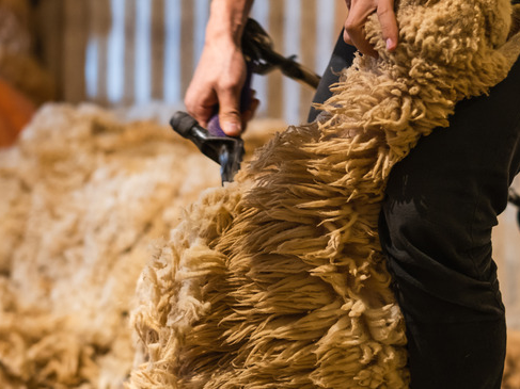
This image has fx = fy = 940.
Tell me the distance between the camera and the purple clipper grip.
1.40 m
